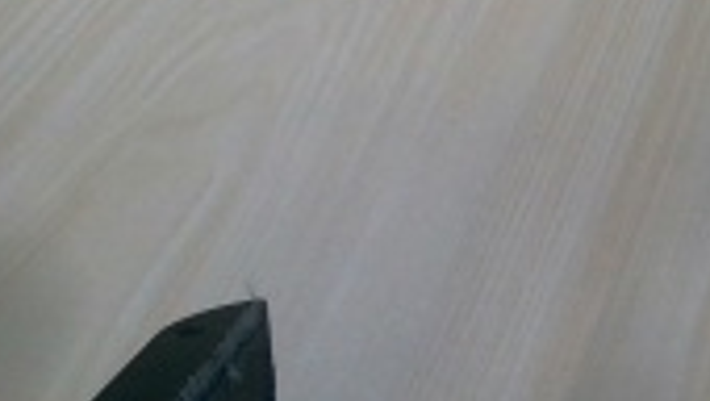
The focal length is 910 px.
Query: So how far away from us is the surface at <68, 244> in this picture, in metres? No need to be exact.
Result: 0.23 m
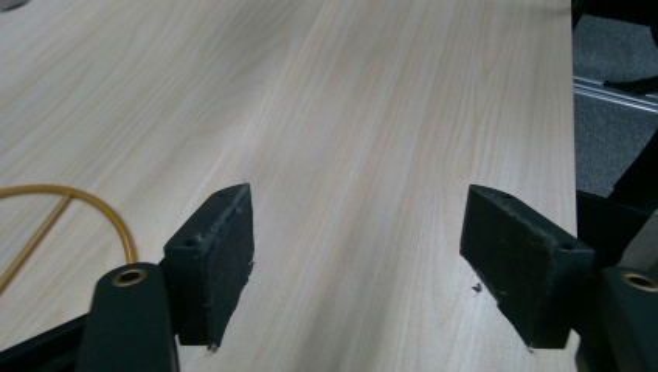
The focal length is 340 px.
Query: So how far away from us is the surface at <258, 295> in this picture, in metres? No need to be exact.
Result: 0.18 m
